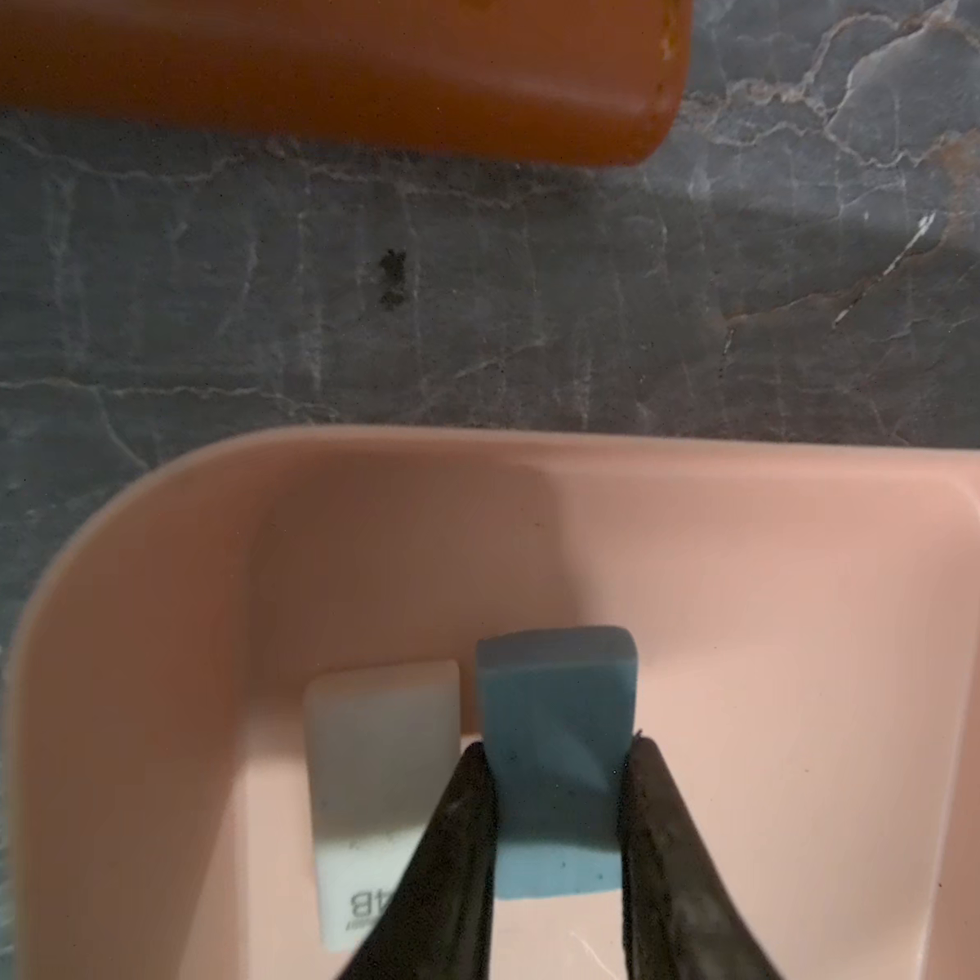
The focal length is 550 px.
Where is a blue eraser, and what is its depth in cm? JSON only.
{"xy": [555, 679], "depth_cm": 8.3}
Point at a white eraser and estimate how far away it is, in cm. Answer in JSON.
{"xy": [380, 719], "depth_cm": 8.7}
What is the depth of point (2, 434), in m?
0.078
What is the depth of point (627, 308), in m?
0.101
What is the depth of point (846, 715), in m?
0.125
